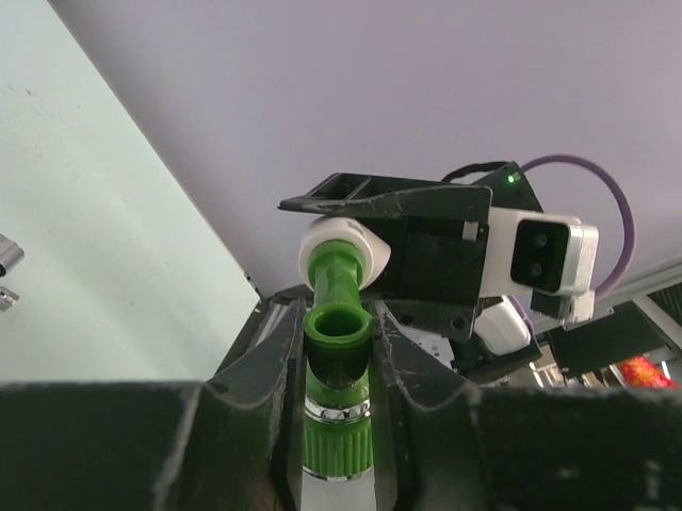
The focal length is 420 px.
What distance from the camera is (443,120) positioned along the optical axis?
739 mm

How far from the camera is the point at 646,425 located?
3.3 cm

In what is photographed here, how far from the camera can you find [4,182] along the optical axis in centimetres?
47.0

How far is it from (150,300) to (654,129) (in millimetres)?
863

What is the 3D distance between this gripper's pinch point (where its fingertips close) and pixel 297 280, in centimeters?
75.9

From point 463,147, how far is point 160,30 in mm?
579

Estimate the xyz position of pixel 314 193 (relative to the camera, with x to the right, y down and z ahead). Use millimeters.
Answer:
(-18, -40, 253)

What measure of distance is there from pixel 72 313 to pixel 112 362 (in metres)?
0.073

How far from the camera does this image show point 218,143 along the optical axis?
2.626 feet

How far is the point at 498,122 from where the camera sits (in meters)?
0.730

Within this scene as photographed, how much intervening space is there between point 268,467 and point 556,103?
2.637ft

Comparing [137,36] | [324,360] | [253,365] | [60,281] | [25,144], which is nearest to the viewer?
[253,365]

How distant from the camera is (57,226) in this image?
0.505m

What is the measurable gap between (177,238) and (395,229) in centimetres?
53.7

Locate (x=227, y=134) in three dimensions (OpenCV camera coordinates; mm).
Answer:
(-224, -237, 792)

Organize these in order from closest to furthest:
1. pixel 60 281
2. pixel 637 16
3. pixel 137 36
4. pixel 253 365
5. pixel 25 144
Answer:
pixel 253 365
pixel 60 281
pixel 25 144
pixel 637 16
pixel 137 36

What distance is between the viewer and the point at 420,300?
260mm

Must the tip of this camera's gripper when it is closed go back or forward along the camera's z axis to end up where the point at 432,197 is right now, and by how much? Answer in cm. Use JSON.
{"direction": "forward", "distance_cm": 9.5}

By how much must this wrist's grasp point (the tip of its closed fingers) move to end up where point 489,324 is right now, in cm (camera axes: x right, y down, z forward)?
(17.7, 6.1, 35.1)

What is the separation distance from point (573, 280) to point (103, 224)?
0.576 m

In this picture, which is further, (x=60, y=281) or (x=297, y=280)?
(x=297, y=280)

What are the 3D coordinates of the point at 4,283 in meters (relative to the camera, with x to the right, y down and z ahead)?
(-0.348, 0.026, 0.422)

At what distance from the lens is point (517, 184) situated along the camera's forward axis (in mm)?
312

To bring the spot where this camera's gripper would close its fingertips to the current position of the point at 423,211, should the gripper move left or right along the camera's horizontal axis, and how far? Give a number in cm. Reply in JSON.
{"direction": "right", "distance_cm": 4.8}

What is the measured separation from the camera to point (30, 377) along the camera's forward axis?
40.6cm

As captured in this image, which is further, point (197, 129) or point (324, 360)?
point (197, 129)

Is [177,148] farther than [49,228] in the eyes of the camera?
Yes
